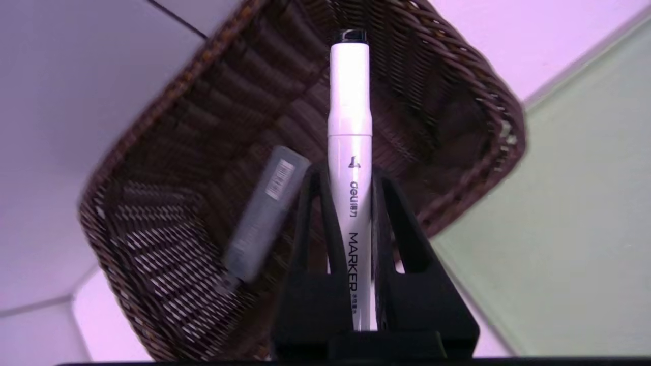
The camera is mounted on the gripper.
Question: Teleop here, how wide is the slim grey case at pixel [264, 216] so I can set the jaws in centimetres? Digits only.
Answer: 3.7

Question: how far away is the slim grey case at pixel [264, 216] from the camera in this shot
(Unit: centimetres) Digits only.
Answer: 29.2

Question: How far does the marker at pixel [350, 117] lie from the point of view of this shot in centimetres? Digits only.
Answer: 11.8

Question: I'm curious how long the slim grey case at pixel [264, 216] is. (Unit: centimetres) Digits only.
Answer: 14.8

